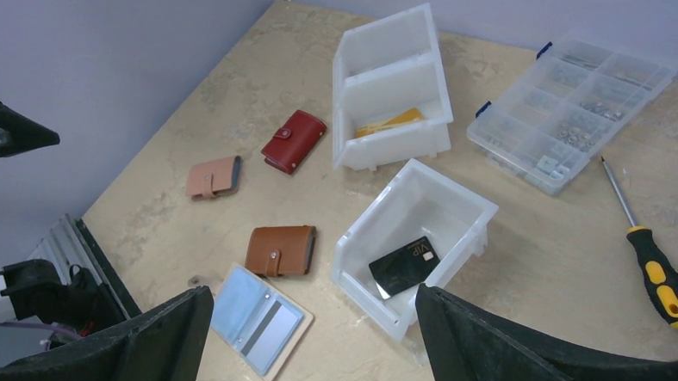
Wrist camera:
The off-center distance of the yellow-and-black screwdriver at column 658, row 273 from the gripper centerline is 32.8 cm right.
The approach-axis offset between the TCP and the yellow-and-black screwdriver at column 658, row 273 is 11.8 cm.
